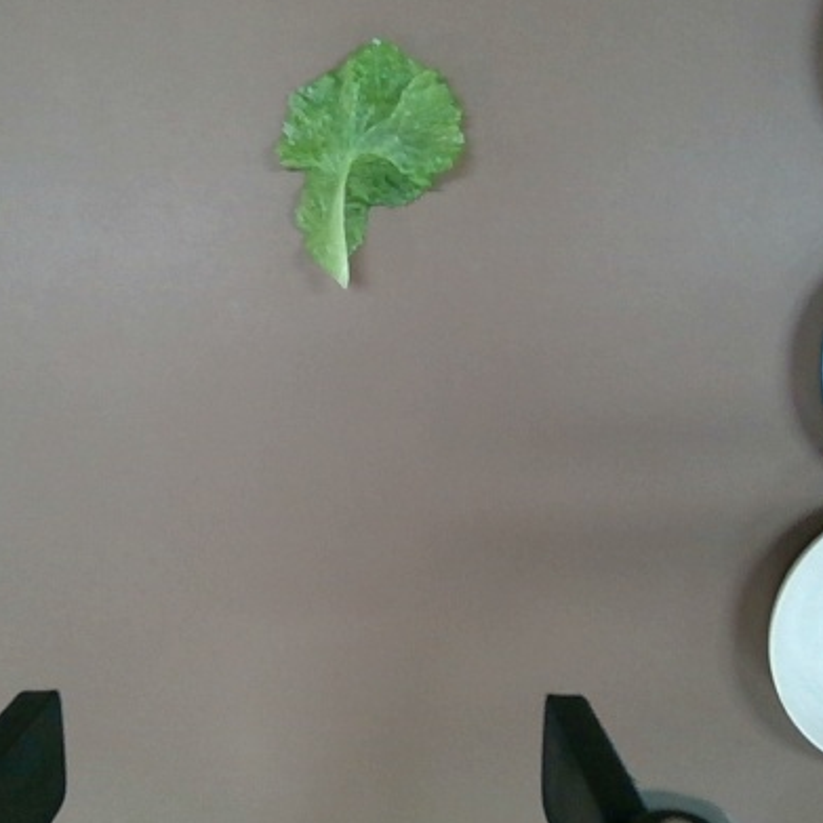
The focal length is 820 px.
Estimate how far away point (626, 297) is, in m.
0.605
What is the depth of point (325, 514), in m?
0.634
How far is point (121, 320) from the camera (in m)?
0.615
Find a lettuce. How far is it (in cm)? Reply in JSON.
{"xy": [373, 133], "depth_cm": 57.4}
